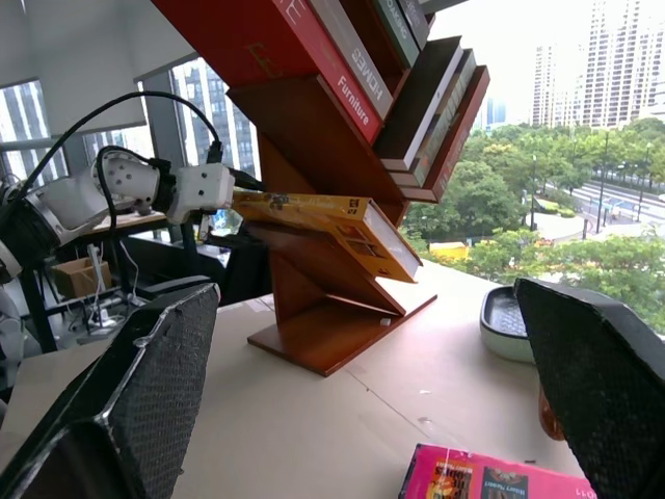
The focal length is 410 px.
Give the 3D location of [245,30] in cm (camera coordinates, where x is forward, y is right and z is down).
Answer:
(37.9, -7.6, -20.4)

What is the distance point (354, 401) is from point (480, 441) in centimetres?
13.0

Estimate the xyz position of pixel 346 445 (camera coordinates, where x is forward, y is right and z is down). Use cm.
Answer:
(37.8, 1.8, 18.2)

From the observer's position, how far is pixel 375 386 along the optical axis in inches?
18.17

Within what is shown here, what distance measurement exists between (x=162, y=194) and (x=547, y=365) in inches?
17.00

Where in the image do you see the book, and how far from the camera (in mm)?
(321, 213), 419 mm

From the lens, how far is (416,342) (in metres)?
0.547

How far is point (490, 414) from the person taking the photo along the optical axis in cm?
40.1

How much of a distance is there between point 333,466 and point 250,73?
0.392 meters

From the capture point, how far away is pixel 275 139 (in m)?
0.518

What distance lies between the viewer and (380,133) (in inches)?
19.36

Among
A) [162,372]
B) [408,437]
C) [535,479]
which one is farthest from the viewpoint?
[408,437]

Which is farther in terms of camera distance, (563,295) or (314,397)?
(314,397)

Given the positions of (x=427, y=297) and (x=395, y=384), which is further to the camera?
(x=427, y=297)

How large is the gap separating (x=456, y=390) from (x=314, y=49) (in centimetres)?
37.7

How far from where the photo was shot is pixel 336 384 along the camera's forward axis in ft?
1.549

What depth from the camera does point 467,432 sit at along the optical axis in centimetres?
38.1

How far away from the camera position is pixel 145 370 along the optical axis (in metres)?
0.061
